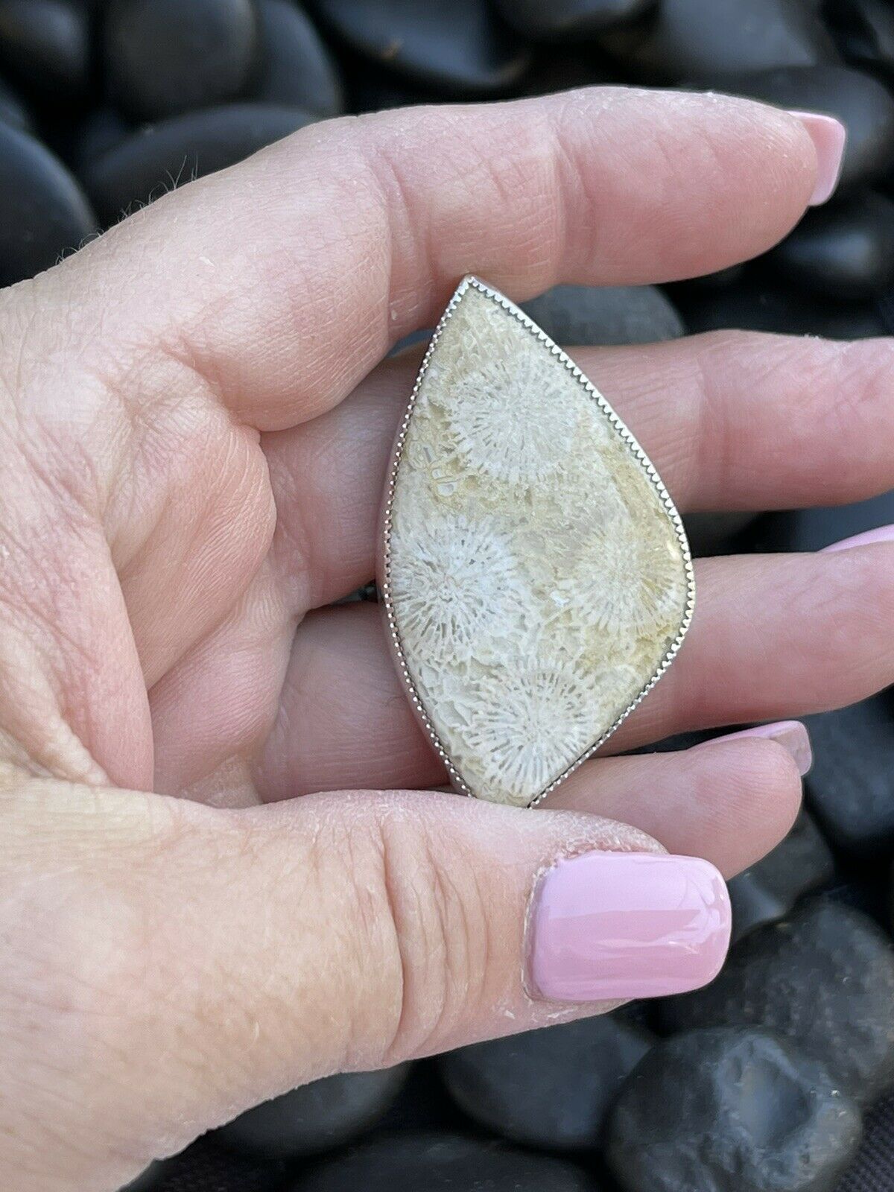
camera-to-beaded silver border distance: 16.2cm
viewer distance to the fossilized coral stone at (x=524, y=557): 15.8cm
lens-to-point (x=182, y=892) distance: 13.2cm
